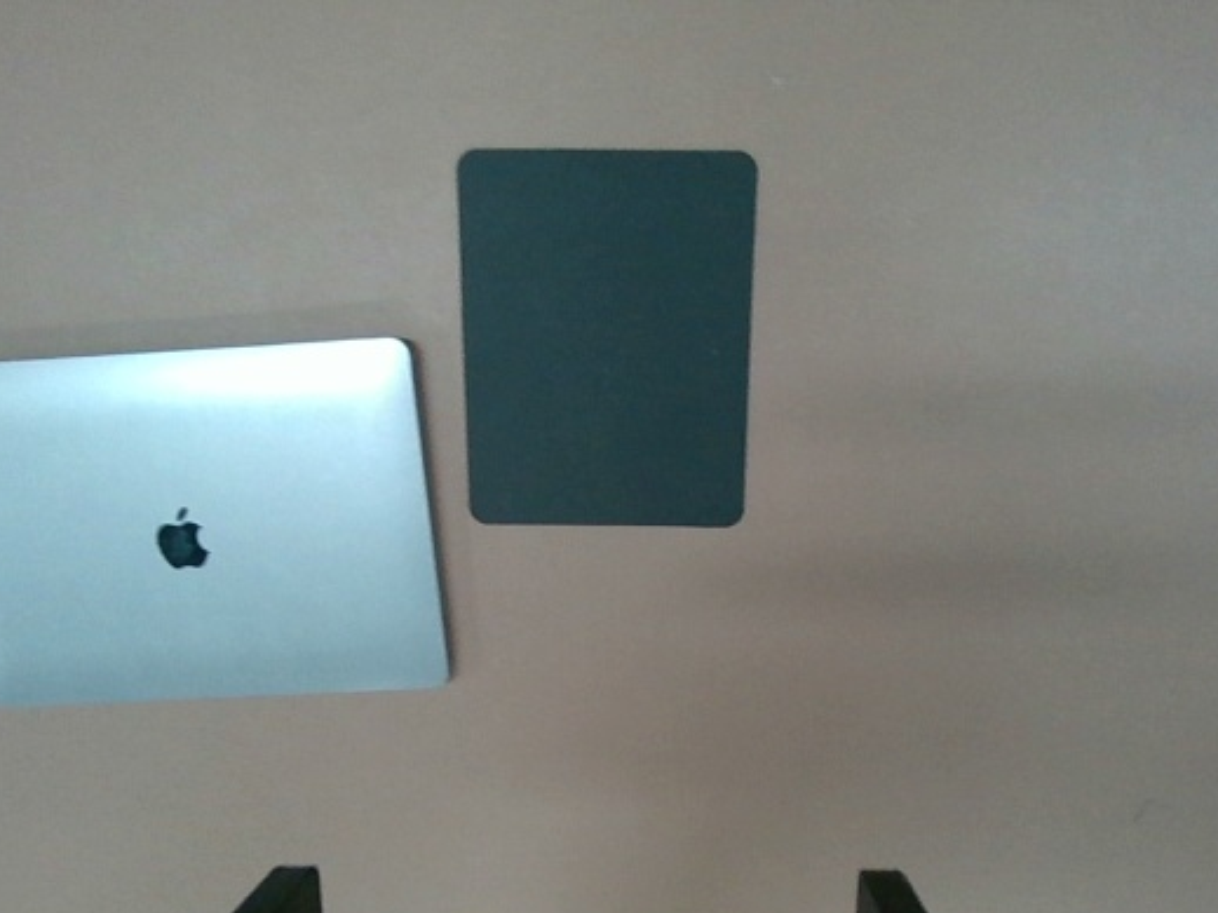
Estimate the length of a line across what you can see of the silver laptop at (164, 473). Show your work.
Physical span: about 21.2 cm
Opposite edges: (157, 352), (178, 696)
Span in pixels = sqrt((178 - 157)^2 + (696 - 352)^2) = 345 px
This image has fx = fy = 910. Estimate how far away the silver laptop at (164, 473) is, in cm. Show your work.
Distance = focal length * physical span / span in pixels = 910 * 21.2 / 345 = 55.9 cm
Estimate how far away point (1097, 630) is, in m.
0.566
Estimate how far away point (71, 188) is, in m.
0.498
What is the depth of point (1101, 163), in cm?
49.3
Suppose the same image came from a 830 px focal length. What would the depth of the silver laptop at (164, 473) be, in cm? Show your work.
Distance = focal length * physical span / span in pixels = 830 * 21.2 / 345 = 51.0 cm
